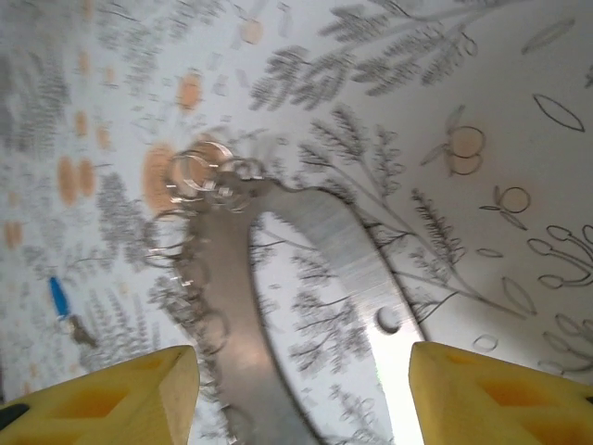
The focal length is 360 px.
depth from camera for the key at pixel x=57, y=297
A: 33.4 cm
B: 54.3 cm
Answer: A
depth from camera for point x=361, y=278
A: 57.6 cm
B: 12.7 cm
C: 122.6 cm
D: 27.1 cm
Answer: B
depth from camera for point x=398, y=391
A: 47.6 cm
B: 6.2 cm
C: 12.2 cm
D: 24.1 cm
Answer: C
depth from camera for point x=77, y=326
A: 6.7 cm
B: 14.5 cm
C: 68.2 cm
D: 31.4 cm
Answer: D
